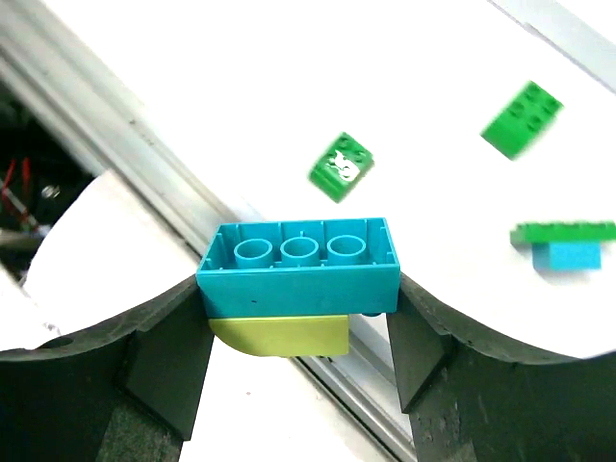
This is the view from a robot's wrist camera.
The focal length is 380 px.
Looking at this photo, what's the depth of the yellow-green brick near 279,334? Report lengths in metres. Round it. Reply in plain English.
0.13 meters, roughly.
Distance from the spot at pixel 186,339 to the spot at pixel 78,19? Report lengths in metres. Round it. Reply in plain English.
It's about 0.40 meters.
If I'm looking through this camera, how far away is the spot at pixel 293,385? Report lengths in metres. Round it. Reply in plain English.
Estimated at 0.31 meters.
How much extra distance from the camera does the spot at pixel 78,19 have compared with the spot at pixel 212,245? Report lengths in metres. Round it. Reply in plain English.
It's 0.24 meters farther away.
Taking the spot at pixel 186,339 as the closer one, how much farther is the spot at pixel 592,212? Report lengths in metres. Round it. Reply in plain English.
0.17 meters behind.
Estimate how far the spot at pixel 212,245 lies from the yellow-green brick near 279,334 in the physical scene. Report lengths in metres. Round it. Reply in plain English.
approx 0.04 meters
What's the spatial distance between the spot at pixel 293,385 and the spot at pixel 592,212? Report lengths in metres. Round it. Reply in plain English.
Approximately 0.27 meters.
